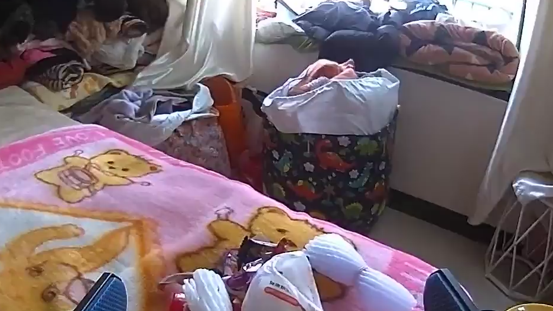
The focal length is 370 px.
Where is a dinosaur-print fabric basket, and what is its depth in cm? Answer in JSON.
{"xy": [330, 178], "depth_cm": 128.1}
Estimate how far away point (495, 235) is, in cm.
123.2
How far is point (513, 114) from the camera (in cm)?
109.0
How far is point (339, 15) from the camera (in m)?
1.575
